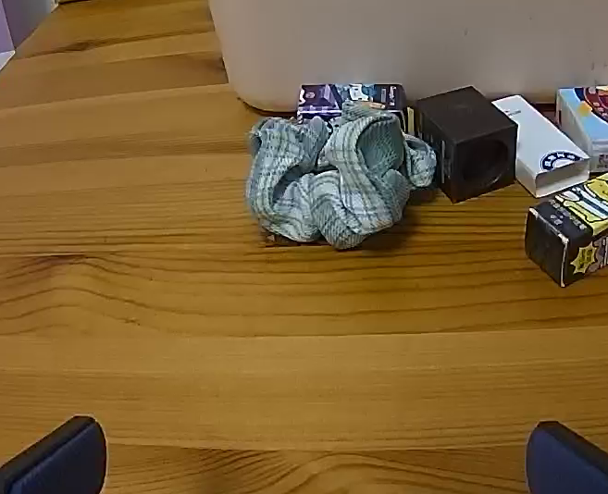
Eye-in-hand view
> Tell me the distance from the camera to the white box at (539,144).
[a] 29.9 cm [b] 62.7 cm
[a]
> Tell me the distance from the camera to the crumpled green checked cloth at (332,179).
[a] 43.0 cm [b] 26.6 cm
[b]
> Tell me the distance from the camera to the spot at (435,357).
[a] 23.7 cm [b] 15.0 cm
[a]
> Tell me the distance from the camera to the wooden table at (317,342).
[a] 13.6 cm [b] 45.7 cm [c] 83.6 cm [d] 25.0 cm
[d]
> Tell me the distance from the camera to the dark cube box at (467,144).
[a] 28.1 cm [b] 39.5 cm
[a]
> Tell me the distance from the camera to the spot at (241,7).
[a] 17.8 cm [b] 31.6 cm
[b]
> please estimate depth for the spot at (345,183)
[a] 109.4 cm [b] 67.7 cm [c] 25.9 cm [d] 41.8 cm
[c]
> Of the spot at (206,40) and the spot at (0,327), which sits deeper in the scene?
[a] the spot at (206,40) [b] the spot at (0,327)
[a]
